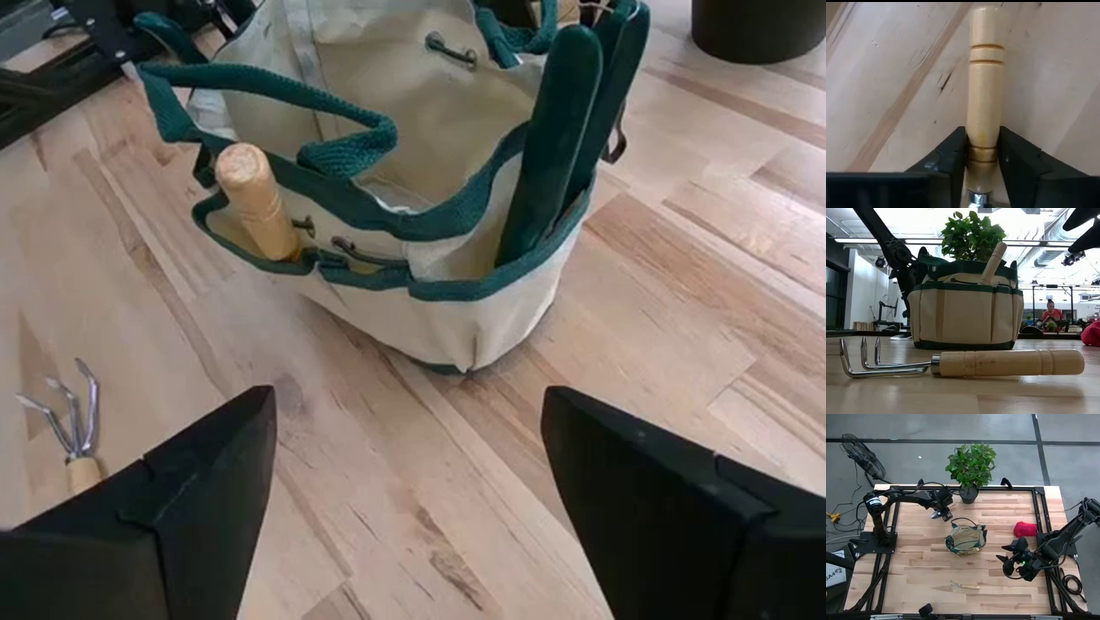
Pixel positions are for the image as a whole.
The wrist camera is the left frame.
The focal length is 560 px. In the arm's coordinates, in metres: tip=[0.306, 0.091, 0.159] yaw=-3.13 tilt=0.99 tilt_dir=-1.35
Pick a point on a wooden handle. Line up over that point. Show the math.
Wooden handle: pixel (257, 197)
Spot straight below the gripper: (510, 564)
Error right in the picture ~ -0.060 m
Error up in the picture ~ 0.100 m
Picture right, in the arm's axes = (cos(yaw), sin(yaw)) = (cos(-3.13), sin(-3.13)) = (-1.000, -0.012)
Picture up, in the arm's axes = (-sin(yaw), cos(yaw)) = (0.012, -1.000)
Move = error right * picture right + error up * picture up = -0.060 * (-1.000, -0.012) + 0.100 * (0.012, -1.000) = (0.061, -0.099) m
New position = tip + move = (0.306, 0.091) + (0.061, -0.099) = (0.367, -0.008) m
Distance to move = sqrt(0.061**2 + (-0.099)**2) = 0.116 m
Already lined up (within 0.02 m)? 0.116 >= 0.02, so no
